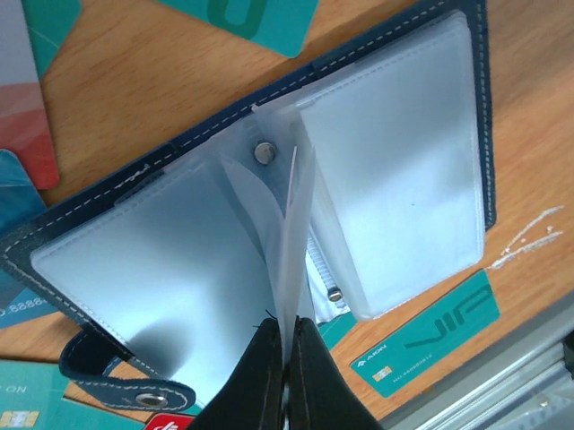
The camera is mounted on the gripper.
If the arm adds an item to the right end of the row formed by the blue VIP card at pixel 21,202 and the thin card at pixel 275,24, which one does it go next to, the thin card at pixel 275,24 or the blue VIP card at pixel 21,202?
A. the thin card
B. the blue VIP card

A.

If I flick the blue VIP card at pixel 21,202 sideways toward whichever left-or-right border of the image is closest, does it go right or left?
A. left
B. right

A.

